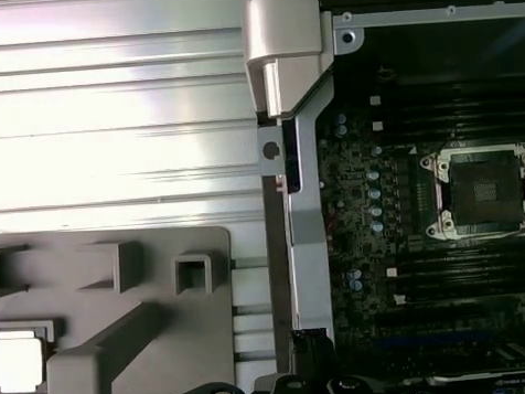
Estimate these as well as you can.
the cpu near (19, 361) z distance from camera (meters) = 0.358
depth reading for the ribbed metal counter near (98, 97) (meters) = 0.382
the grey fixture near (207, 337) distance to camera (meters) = 0.368
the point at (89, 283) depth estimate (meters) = 0.372
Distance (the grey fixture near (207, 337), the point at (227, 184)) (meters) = 0.130
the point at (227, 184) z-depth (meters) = 0.374
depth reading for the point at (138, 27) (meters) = 0.381
